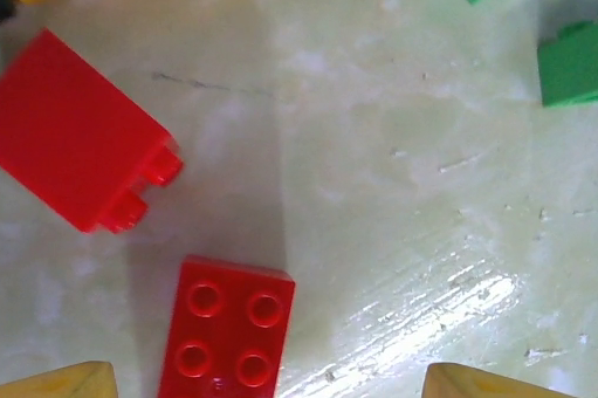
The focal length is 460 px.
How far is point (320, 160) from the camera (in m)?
0.14
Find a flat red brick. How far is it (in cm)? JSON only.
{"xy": [220, 371], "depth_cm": 12.3}
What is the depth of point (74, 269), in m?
0.14
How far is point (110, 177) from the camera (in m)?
0.11
